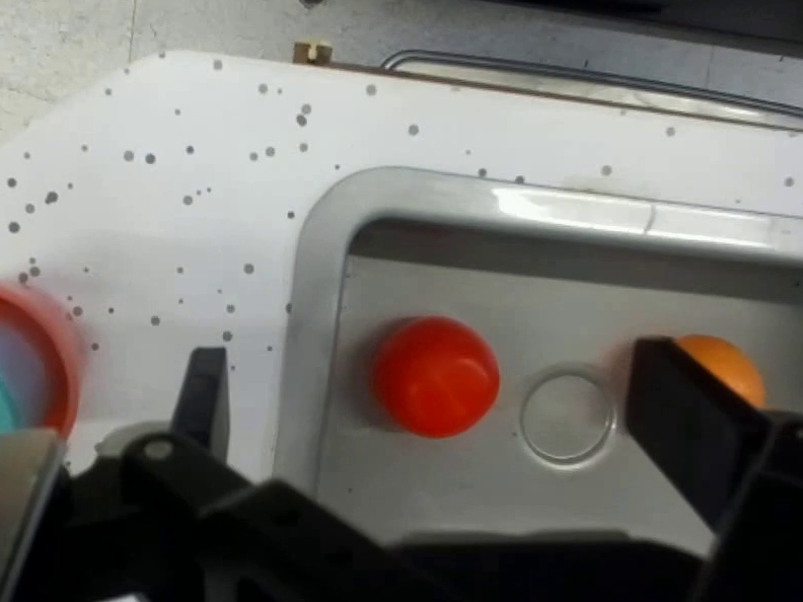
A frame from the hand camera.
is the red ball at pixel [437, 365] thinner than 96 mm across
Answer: Yep.
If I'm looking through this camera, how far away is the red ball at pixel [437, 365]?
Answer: 275 mm.
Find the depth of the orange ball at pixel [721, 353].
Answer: 278 mm.
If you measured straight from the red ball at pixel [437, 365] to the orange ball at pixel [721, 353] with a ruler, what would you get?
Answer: 107 mm.
